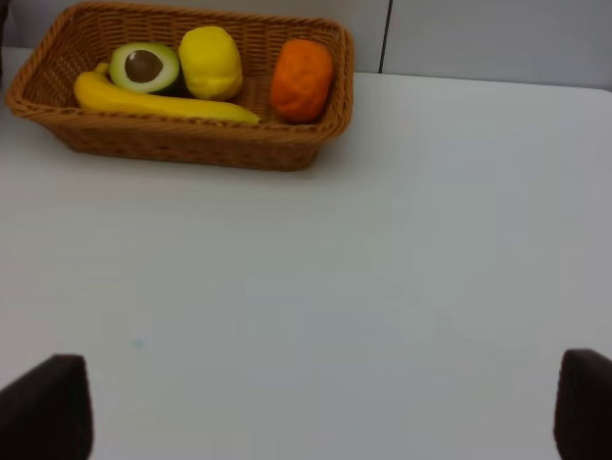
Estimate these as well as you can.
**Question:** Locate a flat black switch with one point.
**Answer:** There isn't a flat black switch in this view.

**Question:** Where in the image can you see the light basket?
**Answer:** <192, 151>

**Question:** The point at <268, 168> and the point at <353, 178>: distance in centimeters?
**Answer:** 8.1 cm

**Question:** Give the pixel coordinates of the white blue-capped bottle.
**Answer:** I'd need a view that shows the white blue-capped bottle, and this one doesn't.

**Question:** What's the additional depth of the point at <85, 65> compared with the point at <461, 254> in centimeters?
**Answer:** 11.7 cm

